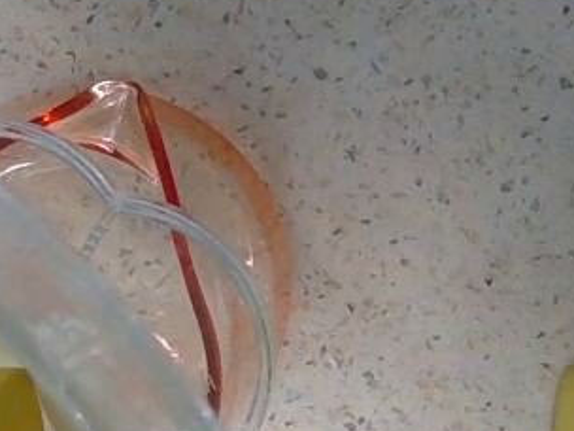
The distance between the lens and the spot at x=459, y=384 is 220mm.
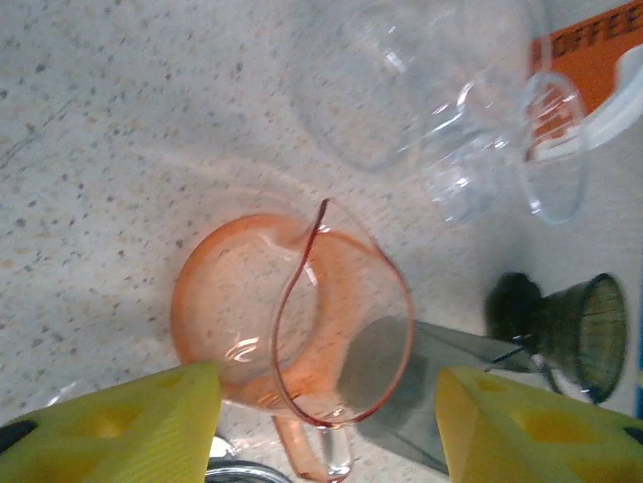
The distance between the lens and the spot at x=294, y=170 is 244mm.
